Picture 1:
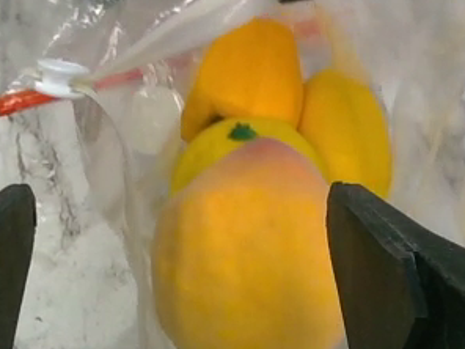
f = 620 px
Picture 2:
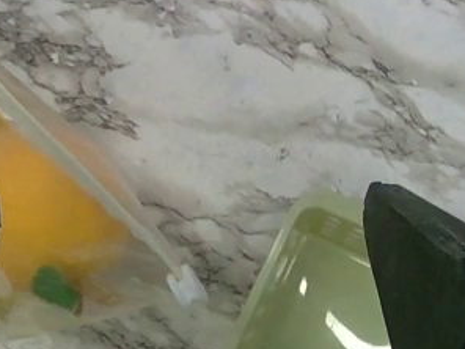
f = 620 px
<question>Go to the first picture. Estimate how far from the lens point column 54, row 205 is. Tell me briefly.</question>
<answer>Along the camera's viewing axis, point column 54, row 205 is 0.414m out.</answer>
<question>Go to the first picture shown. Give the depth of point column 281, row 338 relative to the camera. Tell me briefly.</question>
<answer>Point column 281, row 338 appears at a camera distance of 0.211m.</answer>
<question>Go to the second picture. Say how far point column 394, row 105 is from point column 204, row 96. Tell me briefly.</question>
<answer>Point column 204, row 96 lies at a distance from point column 394, row 105 of about 0.132m.</answer>
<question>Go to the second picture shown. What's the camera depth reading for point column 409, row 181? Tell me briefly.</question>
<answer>The camera sees point column 409, row 181 at a depth of 0.417m.</answer>
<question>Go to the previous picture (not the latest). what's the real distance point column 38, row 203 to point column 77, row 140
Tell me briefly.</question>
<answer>The direct distance between point column 38, row 203 and point column 77, row 140 works out to 0.051m.</answer>
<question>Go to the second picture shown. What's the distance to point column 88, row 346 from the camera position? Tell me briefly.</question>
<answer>In camera coordinates, point column 88, row 346 has a depth of 0.412m.</answer>
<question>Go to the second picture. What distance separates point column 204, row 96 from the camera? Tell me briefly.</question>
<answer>In camera coordinates, point column 204, row 96 has a depth of 0.439m.</answer>
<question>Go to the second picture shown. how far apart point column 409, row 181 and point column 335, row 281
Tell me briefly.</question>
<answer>The real-world distance between point column 409, row 181 and point column 335, row 281 is approximately 0.083m.</answer>
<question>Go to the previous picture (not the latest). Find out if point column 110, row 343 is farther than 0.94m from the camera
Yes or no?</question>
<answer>no</answer>
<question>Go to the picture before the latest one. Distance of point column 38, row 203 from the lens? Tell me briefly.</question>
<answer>The estimated depth of point column 38, row 203 from the camera is 0.413m.</answer>
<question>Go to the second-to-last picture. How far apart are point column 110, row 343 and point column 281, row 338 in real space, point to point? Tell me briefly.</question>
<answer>Point column 110, row 343 and point column 281, row 338 sit about 0.207m from each other.</answer>
